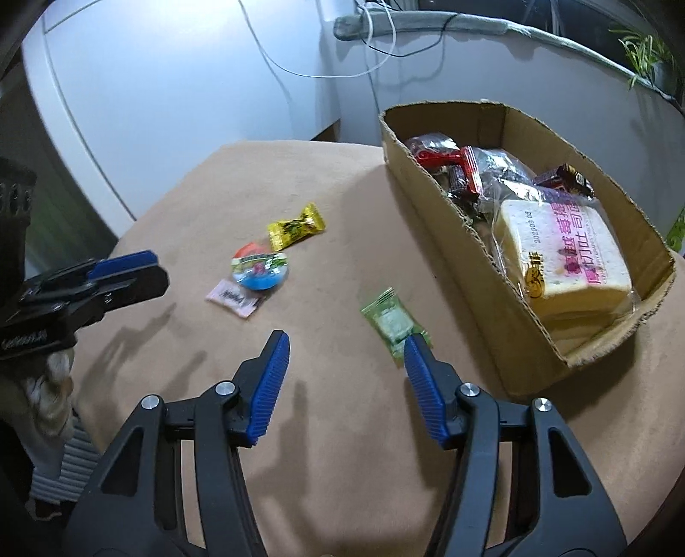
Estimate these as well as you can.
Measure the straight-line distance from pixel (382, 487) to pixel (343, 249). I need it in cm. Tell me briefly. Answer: Measured in 3D, the distance from pixel (382, 487) to pixel (343, 249) is 16.4 cm.
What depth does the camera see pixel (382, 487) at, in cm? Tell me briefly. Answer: In this image, the depth of pixel (382, 487) is roughly 10.0 cm.
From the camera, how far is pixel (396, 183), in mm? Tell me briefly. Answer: The distance between the lens and pixel (396, 183) is 243 mm.
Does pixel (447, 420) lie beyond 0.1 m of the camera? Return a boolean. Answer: False
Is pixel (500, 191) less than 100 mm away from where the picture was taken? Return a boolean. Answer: False
